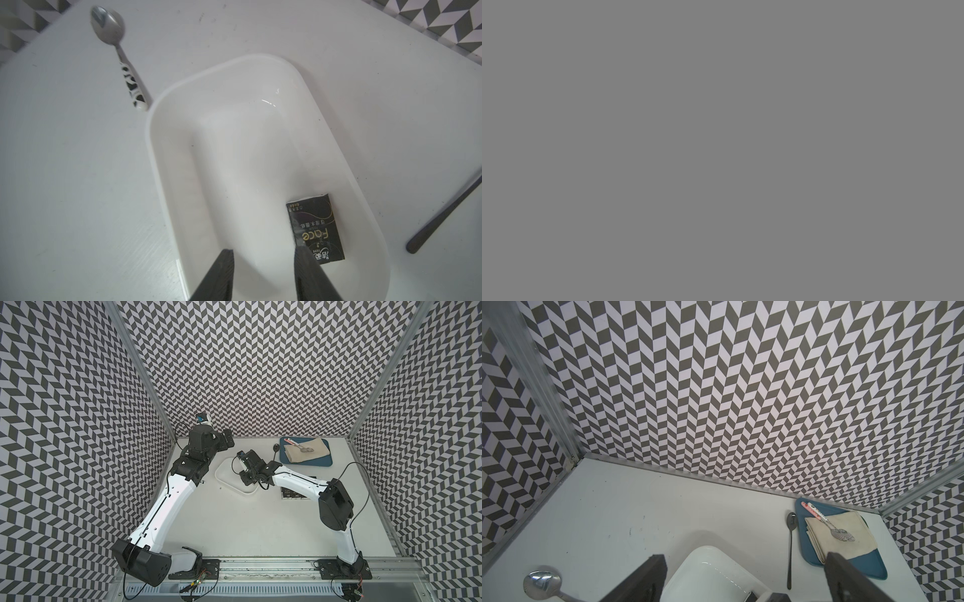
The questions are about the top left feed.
1. Would you say the black-and-white handle at (127, 75) is less than 20 centimeters from the gripper's fingertips? True or false?
false
